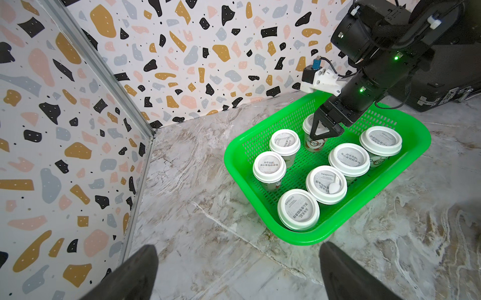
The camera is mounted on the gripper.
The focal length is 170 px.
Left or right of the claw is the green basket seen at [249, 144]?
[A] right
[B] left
A
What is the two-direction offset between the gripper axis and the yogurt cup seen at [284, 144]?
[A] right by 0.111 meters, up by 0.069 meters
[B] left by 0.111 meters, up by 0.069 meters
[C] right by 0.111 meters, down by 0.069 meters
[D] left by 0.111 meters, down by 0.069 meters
C
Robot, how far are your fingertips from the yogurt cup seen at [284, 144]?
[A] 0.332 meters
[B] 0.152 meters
A
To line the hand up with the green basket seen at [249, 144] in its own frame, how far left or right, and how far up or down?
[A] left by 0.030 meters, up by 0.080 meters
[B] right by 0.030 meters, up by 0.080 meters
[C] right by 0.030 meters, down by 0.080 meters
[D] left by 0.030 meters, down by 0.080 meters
C
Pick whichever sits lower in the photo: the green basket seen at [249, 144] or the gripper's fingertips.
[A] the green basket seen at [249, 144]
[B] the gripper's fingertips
B
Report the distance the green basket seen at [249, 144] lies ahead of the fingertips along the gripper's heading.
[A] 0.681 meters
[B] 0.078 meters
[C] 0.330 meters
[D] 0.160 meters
C
